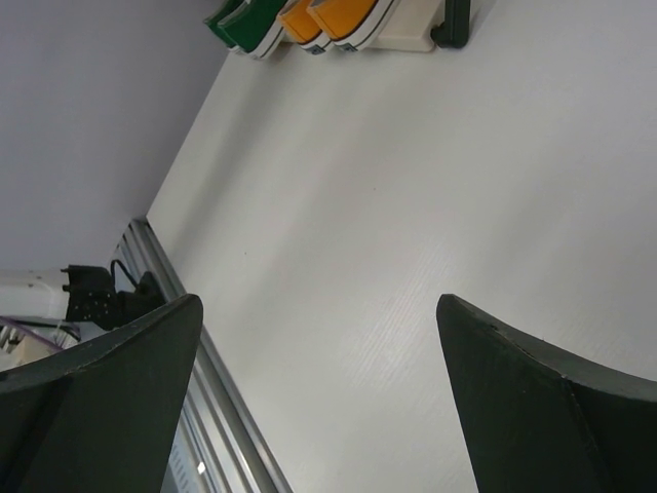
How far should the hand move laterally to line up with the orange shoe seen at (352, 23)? Roughly 3.2 cm to the right for the orange shoe seen at (352, 23).
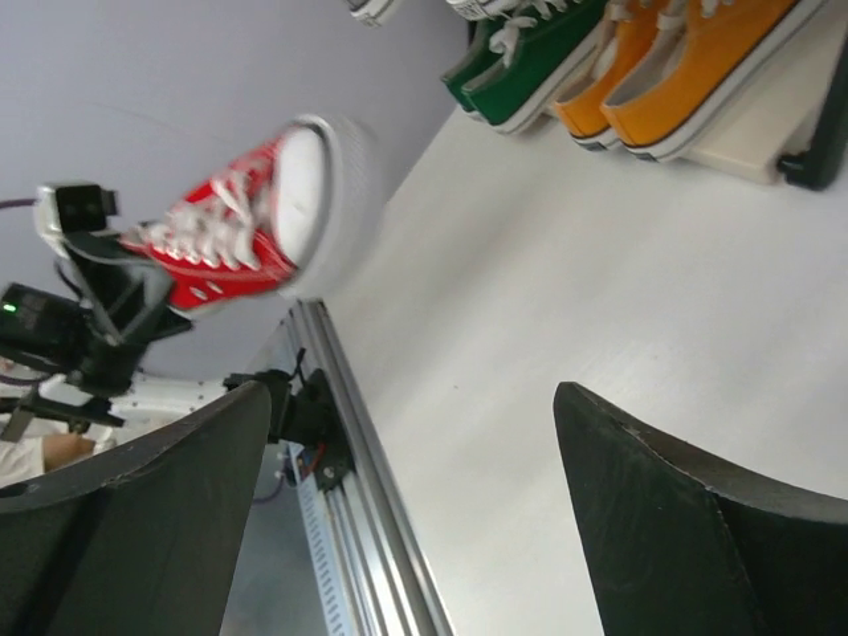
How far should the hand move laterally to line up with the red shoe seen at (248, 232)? Roughly 8.4 cm to the left for the red shoe seen at (248, 232).
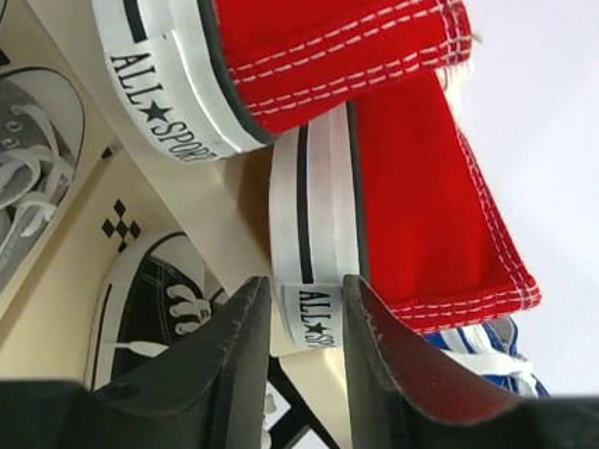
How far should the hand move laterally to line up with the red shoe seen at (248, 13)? Roughly 1.2 cm to the left for the red shoe seen at (248, 13).
